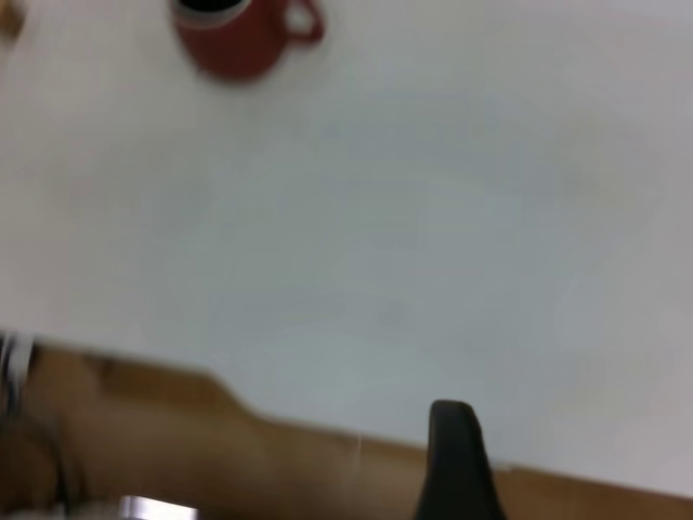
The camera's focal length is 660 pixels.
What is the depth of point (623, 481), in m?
0.477
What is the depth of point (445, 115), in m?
0.556
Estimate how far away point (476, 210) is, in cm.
53.5
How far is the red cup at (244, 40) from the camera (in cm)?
55.6
